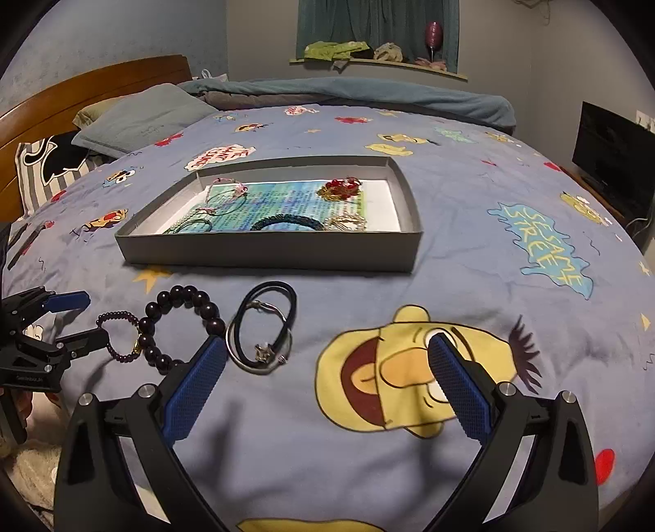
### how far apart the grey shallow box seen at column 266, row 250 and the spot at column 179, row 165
~45.6 cm

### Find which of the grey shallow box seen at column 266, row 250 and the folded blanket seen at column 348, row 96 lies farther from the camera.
The folded blanket

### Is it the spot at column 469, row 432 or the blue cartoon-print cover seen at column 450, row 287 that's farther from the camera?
The blue cartoon-print cover seen at column 450, row 287

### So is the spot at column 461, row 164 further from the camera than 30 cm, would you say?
Yes

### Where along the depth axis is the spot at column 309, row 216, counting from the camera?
~25.8 cm

